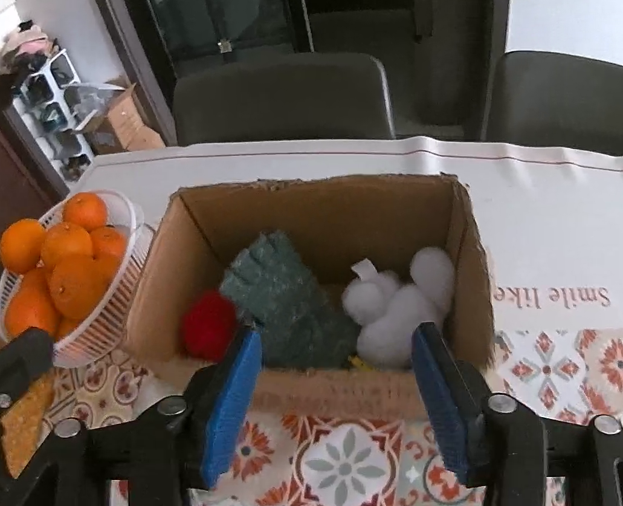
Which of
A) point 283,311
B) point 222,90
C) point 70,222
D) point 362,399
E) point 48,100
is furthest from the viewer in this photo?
point 48,100

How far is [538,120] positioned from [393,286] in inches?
15.96

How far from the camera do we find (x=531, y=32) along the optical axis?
94.0cm

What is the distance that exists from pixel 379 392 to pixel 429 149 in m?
0.387

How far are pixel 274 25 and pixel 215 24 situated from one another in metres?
0.258

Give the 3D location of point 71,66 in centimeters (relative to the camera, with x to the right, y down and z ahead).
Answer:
(-117.0, -86.7, 134.7)

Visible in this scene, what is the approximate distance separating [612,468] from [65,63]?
6.523ft

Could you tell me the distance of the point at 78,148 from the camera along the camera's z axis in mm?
1561

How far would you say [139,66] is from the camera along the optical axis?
140.0 centimetres

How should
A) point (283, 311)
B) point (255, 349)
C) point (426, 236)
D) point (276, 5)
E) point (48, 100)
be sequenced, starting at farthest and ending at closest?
point (48, 100) > point (276, 5) > point (426, 236) > point (283, 311) > point (255, 349)

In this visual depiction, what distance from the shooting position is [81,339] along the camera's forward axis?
1.128ft

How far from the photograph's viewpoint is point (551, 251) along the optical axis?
364 millimetres

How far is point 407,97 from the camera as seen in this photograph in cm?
179.1

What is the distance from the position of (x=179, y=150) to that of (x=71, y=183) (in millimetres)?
1613

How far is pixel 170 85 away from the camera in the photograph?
1541 mm

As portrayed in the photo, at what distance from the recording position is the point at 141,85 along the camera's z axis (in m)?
1.454

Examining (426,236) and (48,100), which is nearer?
(426,236)

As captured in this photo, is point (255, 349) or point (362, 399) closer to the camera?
point (255, 349)

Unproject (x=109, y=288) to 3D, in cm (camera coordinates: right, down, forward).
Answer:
(-21.3, 3.9, 35.0)

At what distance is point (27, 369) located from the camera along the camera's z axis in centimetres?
10.2

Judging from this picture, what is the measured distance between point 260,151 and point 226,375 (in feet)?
1.662

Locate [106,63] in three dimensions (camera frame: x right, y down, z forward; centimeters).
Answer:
(-96.0, -85.0, 136.3)

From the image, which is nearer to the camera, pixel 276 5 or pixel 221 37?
pixel 276 5
